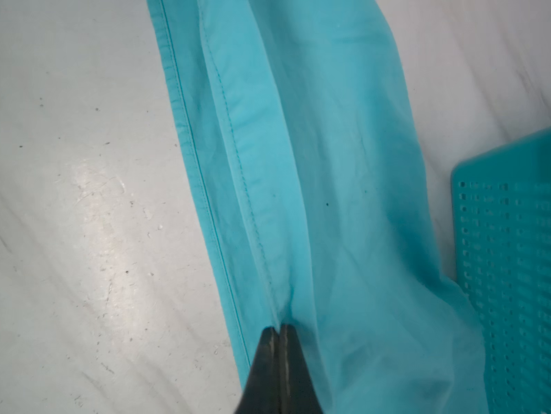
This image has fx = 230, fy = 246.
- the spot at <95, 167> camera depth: 7.2 inches
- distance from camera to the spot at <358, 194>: 7.6 inches
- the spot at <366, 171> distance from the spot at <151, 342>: 8.9 inches
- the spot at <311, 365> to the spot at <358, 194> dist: 5.0 inches
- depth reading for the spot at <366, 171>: 7.7 inches
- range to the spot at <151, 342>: 7.8 inches
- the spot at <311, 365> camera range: 4.2 inches
